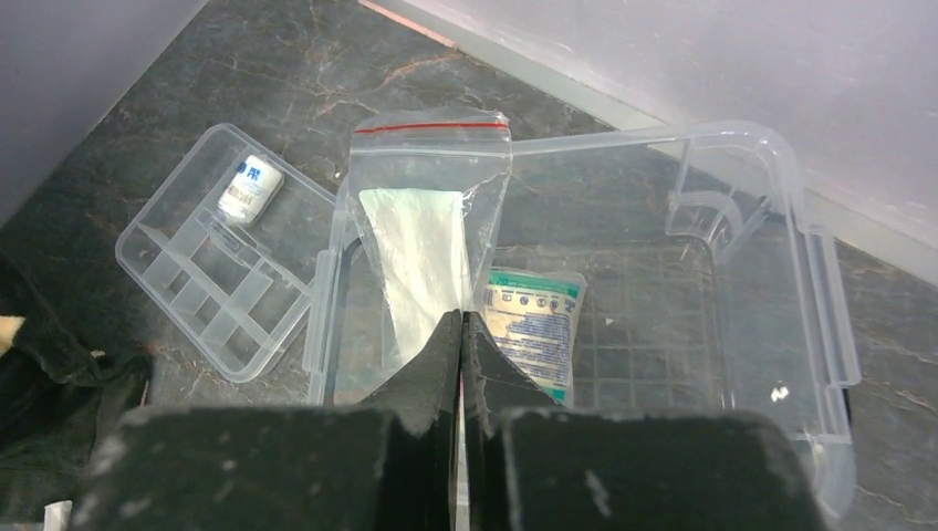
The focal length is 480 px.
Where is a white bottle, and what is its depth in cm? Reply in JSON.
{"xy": [252, 188], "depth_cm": 39.7}
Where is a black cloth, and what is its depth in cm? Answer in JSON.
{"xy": [70, 392], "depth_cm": 38.5}
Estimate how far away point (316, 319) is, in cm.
23.7
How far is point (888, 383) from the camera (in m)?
0.266
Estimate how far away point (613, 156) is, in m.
0.228
